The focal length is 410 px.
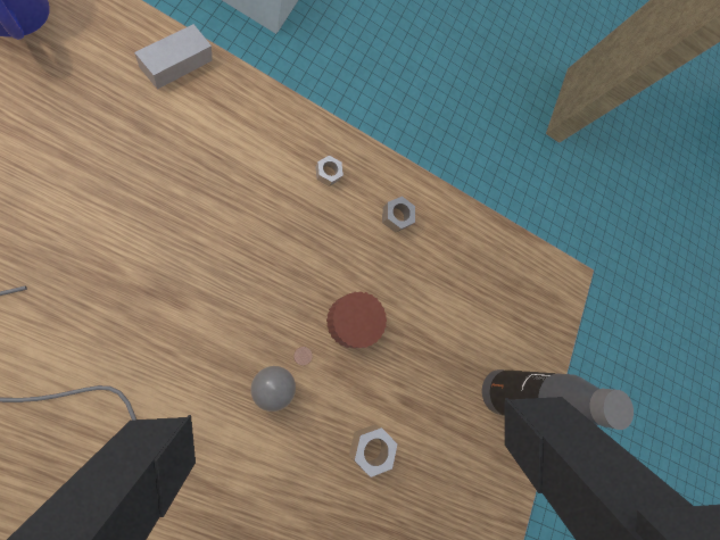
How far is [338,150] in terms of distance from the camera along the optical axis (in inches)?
18.00

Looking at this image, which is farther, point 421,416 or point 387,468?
point 421,416

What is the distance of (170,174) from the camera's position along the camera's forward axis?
0.40m

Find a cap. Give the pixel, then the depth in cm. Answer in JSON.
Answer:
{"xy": [356, 320], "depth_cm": 39.8}

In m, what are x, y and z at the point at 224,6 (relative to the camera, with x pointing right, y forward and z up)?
(-0.452, 1.381, 0.882)

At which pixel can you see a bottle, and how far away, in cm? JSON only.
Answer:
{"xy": [556, 384], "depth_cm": 36.1}

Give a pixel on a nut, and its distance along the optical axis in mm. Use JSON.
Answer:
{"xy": [385, 453], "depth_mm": 400}

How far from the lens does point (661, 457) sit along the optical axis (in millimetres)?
1578

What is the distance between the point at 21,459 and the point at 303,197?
0.33 metres

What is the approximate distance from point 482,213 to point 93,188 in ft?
1.35

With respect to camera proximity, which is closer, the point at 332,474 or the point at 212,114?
the point at 332,474

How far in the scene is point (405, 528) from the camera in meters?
0.40

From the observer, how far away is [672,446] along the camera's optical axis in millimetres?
1604

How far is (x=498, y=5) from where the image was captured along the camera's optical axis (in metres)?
1.76

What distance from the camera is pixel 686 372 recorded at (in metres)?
1.70

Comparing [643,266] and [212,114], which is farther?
[643,266]

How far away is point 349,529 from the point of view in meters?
0.39

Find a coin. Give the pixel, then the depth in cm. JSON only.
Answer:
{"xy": [303, 356], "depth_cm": 40.3}

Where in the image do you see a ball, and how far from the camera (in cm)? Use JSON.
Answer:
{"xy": [273, 388], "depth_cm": 35.3}

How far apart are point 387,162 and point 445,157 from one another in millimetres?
1138

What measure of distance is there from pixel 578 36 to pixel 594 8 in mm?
217

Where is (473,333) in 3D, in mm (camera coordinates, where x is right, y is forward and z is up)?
(128, 466, -72)
